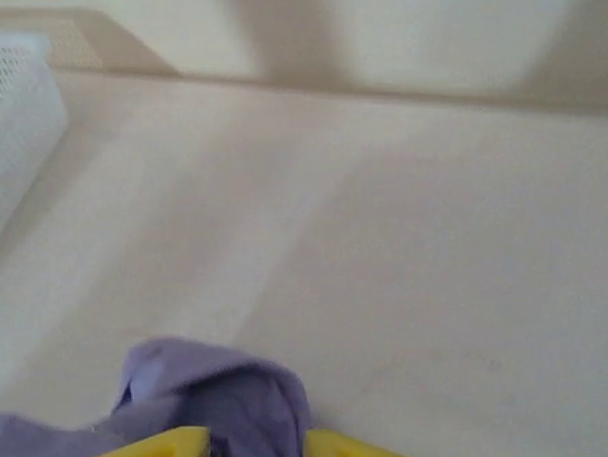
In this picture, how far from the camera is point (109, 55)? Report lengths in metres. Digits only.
0.639

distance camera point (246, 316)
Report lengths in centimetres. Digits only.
44.4

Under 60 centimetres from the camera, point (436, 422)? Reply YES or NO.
YES

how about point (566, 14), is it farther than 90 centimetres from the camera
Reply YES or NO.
NO

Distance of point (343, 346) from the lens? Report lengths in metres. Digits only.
0.412

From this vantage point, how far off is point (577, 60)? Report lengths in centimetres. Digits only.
44.9

